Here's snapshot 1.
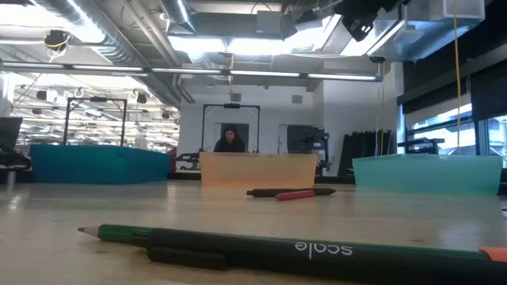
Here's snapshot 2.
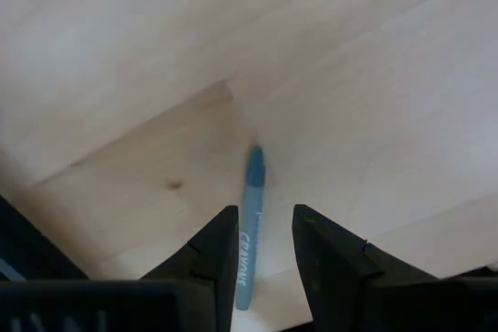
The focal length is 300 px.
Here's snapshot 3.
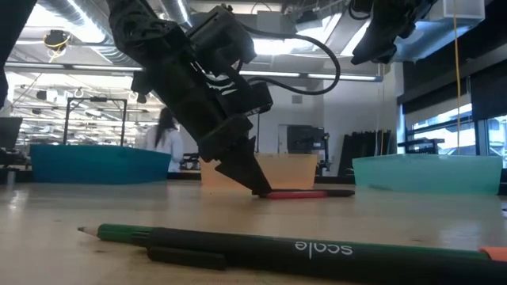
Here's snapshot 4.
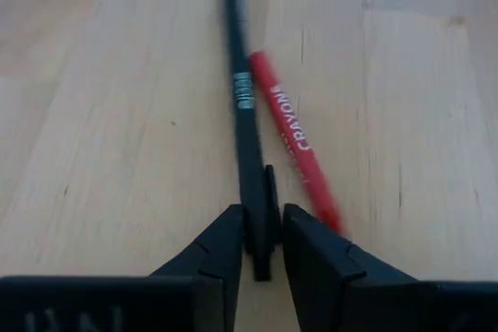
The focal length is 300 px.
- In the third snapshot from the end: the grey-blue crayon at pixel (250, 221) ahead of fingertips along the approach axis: 0.02 metres
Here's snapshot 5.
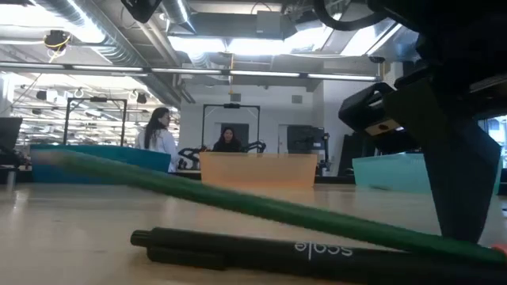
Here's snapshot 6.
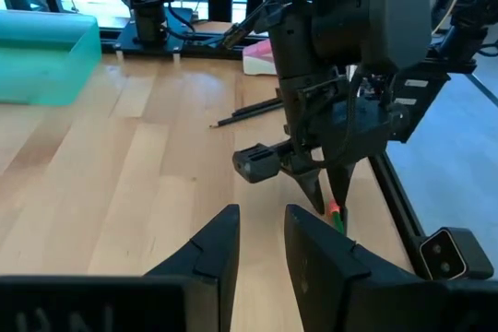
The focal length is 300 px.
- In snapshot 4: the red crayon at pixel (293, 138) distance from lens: 0.11 metres
